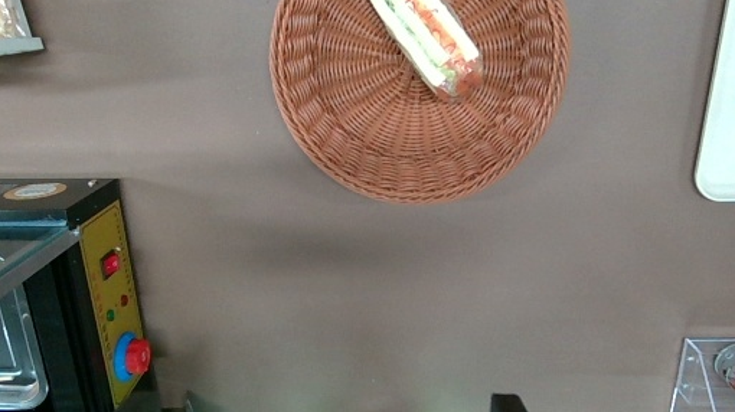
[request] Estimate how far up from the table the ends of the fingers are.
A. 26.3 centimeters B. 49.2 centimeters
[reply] B
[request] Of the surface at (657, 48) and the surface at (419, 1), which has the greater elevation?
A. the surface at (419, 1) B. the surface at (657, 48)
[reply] A
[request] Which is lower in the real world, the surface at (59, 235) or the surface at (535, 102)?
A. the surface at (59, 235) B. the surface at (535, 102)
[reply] B
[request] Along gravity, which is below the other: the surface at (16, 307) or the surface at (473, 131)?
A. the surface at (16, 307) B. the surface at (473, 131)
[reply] B
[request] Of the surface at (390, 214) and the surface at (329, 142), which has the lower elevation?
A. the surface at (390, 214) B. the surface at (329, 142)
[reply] A
